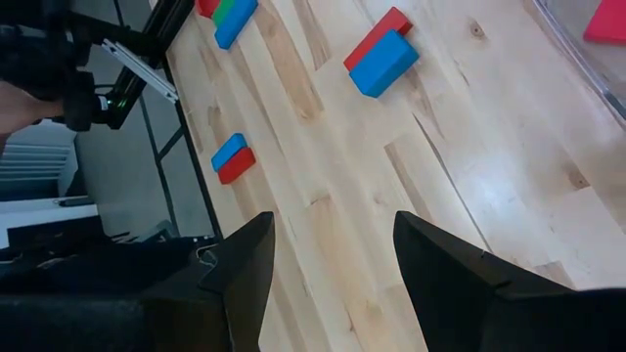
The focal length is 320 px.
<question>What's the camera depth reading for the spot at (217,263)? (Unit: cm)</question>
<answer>Approximately 6.9 cm.</answer>
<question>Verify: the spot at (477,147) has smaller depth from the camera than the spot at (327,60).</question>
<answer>Yep.</answer>
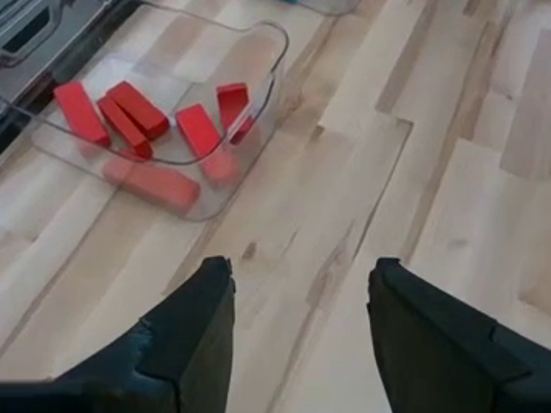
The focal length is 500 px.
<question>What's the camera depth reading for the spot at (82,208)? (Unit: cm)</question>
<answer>Approximately 46.1 cm.</answer>
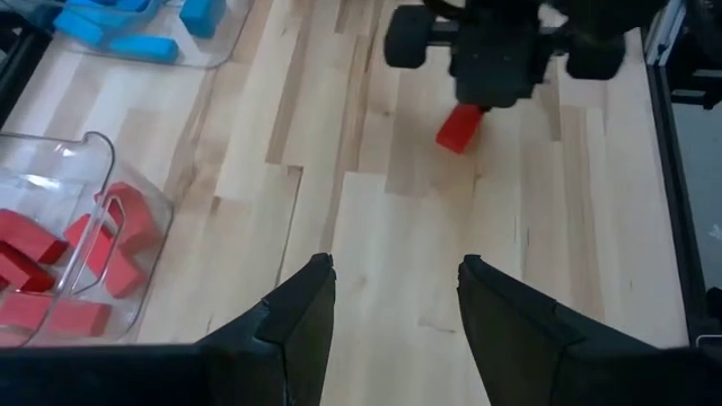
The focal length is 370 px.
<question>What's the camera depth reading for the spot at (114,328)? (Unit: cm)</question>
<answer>Approximately 33.3 cm.</answer>
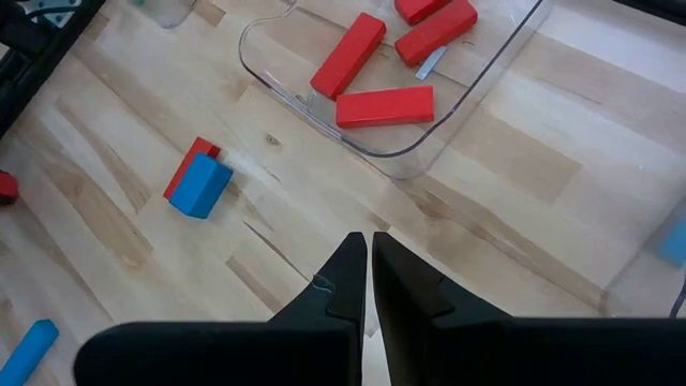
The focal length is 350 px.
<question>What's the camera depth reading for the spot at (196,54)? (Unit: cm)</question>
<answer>Approximately 42.4 cm.</answer>
